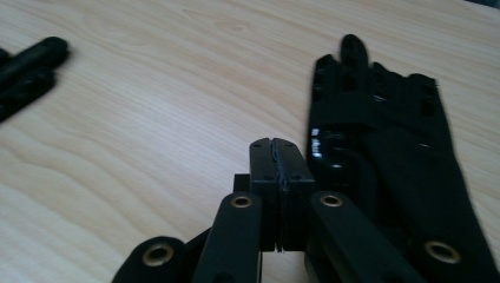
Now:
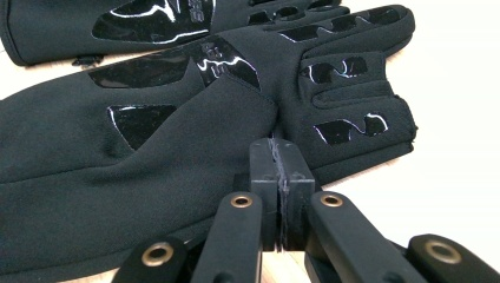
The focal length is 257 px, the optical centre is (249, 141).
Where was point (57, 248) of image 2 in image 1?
out of view
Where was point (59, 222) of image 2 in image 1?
out of view
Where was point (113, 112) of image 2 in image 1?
out of view
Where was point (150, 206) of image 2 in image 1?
out of view
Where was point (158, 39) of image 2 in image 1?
out of view
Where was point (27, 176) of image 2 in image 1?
out of view
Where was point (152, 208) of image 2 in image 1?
out of view
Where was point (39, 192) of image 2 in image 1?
out of view
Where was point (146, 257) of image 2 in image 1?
on the gripper
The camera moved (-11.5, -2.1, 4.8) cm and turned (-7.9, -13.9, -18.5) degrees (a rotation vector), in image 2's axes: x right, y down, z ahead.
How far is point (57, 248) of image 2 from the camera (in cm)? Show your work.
Match in image 1: out of view, so can't triangulate
Depth by eye ≈ 9.6 cm
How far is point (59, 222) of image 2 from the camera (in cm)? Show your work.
Match in image 1: out of view, so can't triangulate
Depth by eye ≈ 9.9 cm
